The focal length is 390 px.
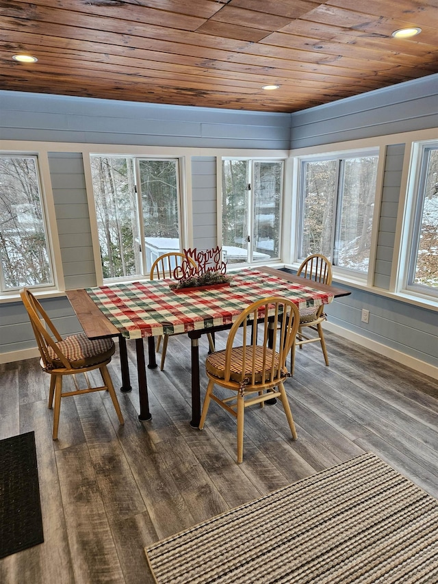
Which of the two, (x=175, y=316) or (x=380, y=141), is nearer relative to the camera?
(x=175, y=316)

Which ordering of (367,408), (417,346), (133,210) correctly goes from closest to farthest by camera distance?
(367,408)
(417,346)
(133,210)

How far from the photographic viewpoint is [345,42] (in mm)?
2102

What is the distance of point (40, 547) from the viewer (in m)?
1.71

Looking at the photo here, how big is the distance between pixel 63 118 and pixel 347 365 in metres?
3.30

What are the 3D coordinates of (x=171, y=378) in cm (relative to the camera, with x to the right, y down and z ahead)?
(-40, 72, 322)

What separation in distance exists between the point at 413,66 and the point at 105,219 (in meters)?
2.86

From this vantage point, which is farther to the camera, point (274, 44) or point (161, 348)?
point (161, 348)

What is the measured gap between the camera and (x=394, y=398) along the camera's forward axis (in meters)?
2.85

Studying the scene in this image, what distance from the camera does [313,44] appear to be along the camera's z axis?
2.12 m

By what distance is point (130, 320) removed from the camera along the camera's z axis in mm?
2252

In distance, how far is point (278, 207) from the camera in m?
4.73

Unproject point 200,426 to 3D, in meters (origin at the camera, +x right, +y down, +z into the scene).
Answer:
(-0.12, 0.88, 2.51)

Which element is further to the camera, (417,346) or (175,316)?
(417,346)

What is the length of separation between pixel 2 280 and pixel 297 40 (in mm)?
3047

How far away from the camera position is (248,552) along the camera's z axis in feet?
5.44

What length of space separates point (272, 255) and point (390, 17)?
3.16 m

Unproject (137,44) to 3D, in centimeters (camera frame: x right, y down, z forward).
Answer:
(-44, -134, 209)

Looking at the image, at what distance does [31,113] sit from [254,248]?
8.80 ft

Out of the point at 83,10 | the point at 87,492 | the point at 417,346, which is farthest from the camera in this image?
the point at 417,346

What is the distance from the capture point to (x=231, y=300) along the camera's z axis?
2598 millimetres

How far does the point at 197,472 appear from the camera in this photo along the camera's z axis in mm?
2146

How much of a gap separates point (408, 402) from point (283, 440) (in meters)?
1.06
